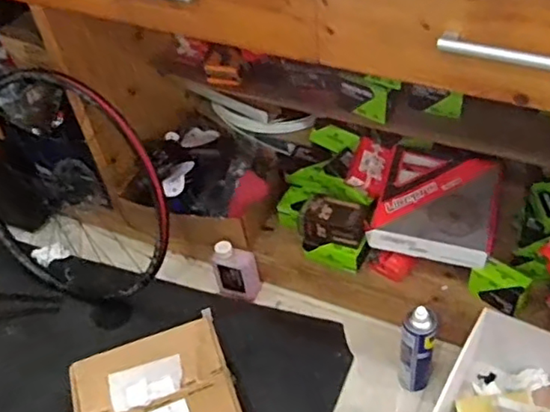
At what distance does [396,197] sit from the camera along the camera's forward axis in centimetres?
128.2

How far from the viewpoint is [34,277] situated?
1556 mm

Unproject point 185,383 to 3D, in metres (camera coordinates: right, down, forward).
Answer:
(-0.169, 0.341, 1.167)

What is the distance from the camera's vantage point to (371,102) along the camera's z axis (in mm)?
1226

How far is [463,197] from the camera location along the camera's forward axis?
4.121 feet

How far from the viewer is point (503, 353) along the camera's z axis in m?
1.230

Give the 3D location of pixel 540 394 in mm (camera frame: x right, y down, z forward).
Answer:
(534, 380, 1132)

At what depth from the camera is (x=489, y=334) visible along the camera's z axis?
1226 mm

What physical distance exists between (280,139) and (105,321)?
598 millimetres

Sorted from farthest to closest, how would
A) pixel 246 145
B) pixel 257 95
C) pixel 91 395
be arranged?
pixel 257 95 → pixel 246 145 → pixel 91 395

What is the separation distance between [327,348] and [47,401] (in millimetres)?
602

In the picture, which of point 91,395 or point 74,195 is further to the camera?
point 74,195

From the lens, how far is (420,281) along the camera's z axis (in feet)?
4.197

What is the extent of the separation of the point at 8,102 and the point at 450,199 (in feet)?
3.433

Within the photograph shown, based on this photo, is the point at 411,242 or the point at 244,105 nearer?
the point at 411,242

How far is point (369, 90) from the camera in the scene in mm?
1217

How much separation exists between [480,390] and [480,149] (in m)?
0.515

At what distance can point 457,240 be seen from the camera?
1.214m

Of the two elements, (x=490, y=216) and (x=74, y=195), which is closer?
(x=490, y=216)

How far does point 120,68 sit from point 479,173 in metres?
0.842

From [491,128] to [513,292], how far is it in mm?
345

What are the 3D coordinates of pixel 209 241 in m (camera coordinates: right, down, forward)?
(-0.145, 0.082, 1.379)

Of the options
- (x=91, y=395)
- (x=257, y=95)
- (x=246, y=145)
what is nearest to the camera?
(x=91, y=395)
